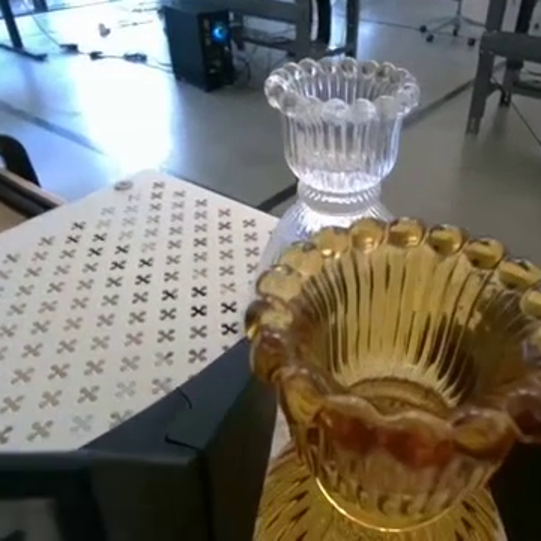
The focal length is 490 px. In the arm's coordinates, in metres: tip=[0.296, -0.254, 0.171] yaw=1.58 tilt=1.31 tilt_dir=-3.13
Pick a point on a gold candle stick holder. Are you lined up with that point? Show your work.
Gold candle stick holder: pixel (414, 332)
Spot straight below the gripper: (370, 464)
Offset right in the picture ~ 0.003 m
Offset up in the picture ~ -0.020 m (measured parallel to the ground, though from here the point appears above the landing spot)
Picture right, in the arm's axes = (cos(yaw), sin(yaw)) = (cos(1.58), sin(1.58)) = (-0.009, 1.000)
Picture up, in the arm's axes = (-sin(yaw), cos(yaw)) = (-1.000, -0.009)
Move = offset right * picture right + offset up * picture up = 0.003 * (-0.009, 1.000) + (-0.020) * (-1.000, -0.009) = (0.020, 0.003) m
New position = tip + move = (0.296, -0.254) + (0.020, 0.003) = (0.316, -0.251) m
Length of the move = sqrt(0.020**2 + 0.003**2) = 0.02022 m
Lined up (within 0.02 m)? 0.02022 >= 0.02, so no
